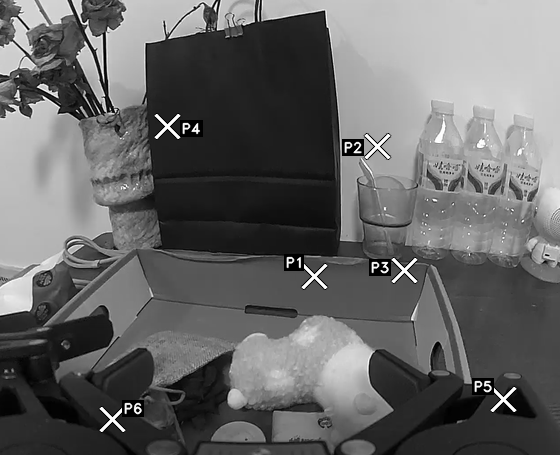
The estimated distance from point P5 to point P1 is 0.261 metres.
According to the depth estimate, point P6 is 0.056 metres from the camera.
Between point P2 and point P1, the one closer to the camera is point P1.
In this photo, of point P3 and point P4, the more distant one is point P4.
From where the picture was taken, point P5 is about 0.064 metres away.
